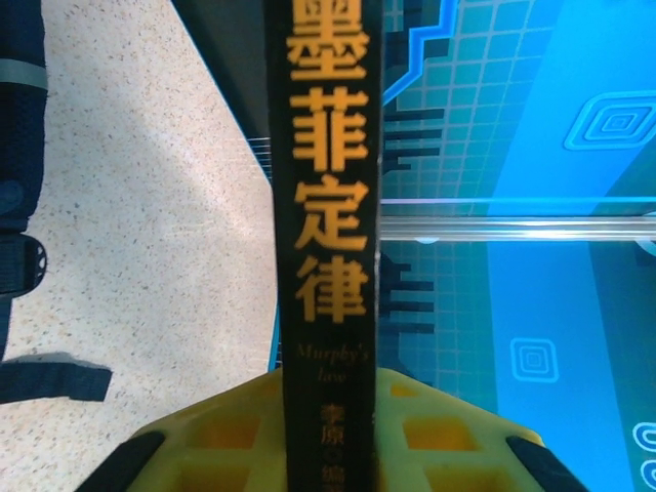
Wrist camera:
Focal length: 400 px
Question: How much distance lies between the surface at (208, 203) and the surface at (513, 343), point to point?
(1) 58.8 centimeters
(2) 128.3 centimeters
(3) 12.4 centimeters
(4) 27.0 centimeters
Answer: 1

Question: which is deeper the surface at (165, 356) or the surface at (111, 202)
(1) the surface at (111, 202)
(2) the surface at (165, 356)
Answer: 2

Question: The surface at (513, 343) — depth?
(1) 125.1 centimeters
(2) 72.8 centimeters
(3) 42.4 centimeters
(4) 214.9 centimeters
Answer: 2

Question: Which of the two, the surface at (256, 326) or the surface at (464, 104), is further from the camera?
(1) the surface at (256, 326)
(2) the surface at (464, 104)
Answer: 1

